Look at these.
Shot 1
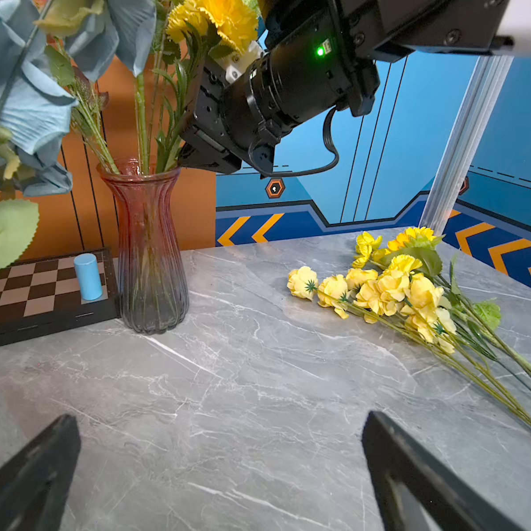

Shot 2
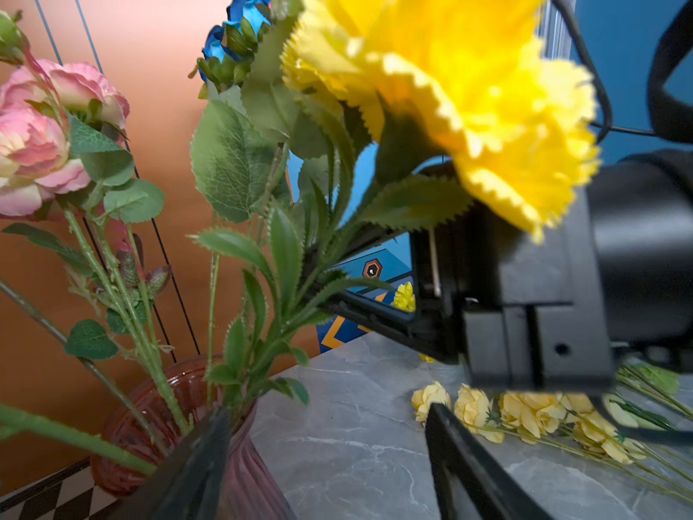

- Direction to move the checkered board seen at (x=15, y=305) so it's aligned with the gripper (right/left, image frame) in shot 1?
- Right.
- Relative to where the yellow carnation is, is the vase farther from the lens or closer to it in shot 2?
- Closer.
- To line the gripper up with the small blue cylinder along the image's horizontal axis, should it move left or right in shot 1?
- Left.
